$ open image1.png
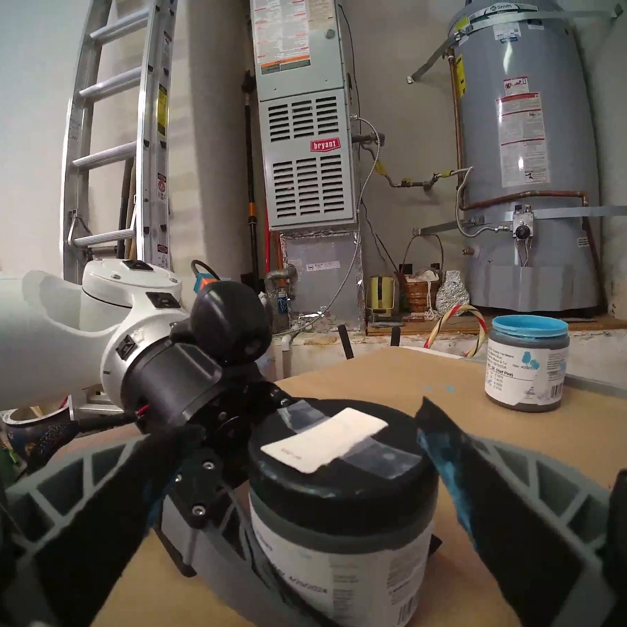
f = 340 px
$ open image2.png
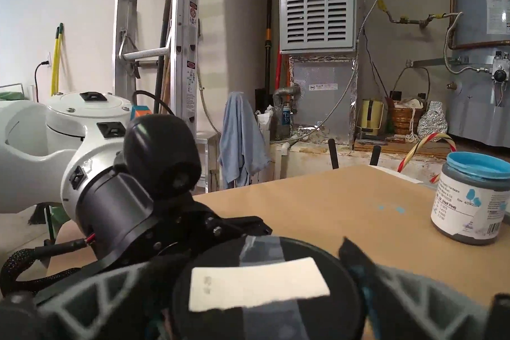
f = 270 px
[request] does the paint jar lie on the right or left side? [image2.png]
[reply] Right.
